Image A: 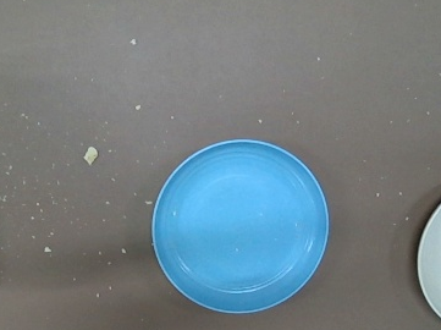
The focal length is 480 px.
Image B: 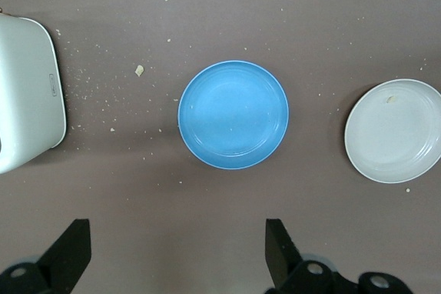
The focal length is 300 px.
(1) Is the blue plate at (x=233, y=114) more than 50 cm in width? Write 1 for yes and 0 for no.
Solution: 0
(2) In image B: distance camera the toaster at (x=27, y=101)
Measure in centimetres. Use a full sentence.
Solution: The depth of the toaster at (x=27, y=101) is 41.9 cm.
